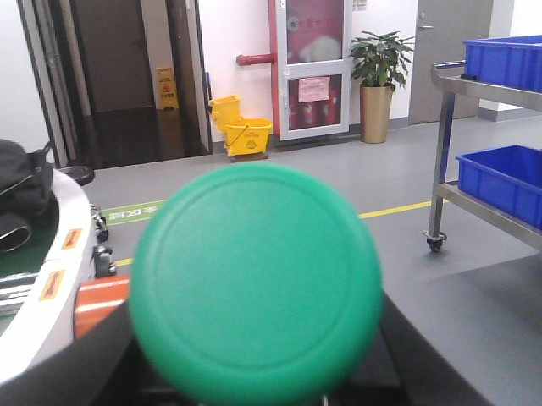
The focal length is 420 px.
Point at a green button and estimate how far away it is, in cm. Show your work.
Pixel: (255, 283)
Edge pixels: (130, 284), (381, 284)
Size in pixels = 381 - 130 = 251 px
Real size: about 4.3 cm
Depth = focal length * real size / size in pixels = 420 * 4.3 / 251 = 7.2 cm
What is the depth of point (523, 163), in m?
1.958
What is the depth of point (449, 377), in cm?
7.1
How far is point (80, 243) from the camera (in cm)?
74.4
